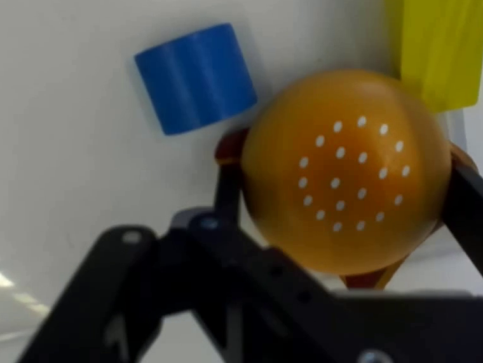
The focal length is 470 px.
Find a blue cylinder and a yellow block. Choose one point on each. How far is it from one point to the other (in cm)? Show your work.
Blue cylinder: at (197, 79), depth ≈ 14.4 cm
Yellow block: at (442, 13), depth ≈ 14.4 cm
Offset across the image ≈ 7.8 cm
Depth offset = 14.4 - 14.4 = 0.0 cm
Total distance = √(offset across the image² + depth offset²) = √(7.8² + 0.0²) = 7.8 cm
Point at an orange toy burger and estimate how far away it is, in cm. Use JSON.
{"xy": [348, 121], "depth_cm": 14.2}
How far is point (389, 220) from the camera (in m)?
0.14
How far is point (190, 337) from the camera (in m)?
0.19
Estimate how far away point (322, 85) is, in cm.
14.8
